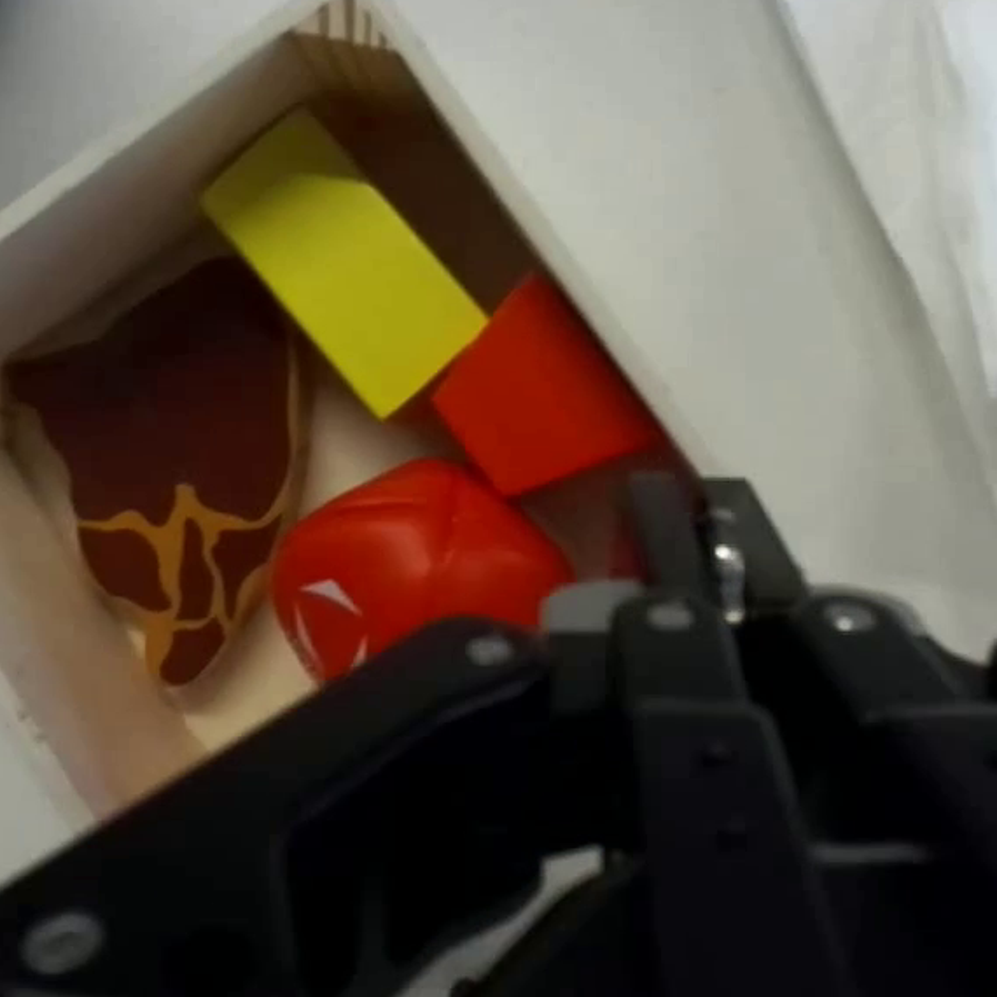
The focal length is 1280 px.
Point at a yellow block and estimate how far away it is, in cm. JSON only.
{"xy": [301, 210], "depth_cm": 25.7}
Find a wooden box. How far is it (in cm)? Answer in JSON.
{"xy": [91, 237], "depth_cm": 25.7}
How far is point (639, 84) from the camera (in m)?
0.28
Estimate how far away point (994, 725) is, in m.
0.10
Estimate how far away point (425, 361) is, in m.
0.25
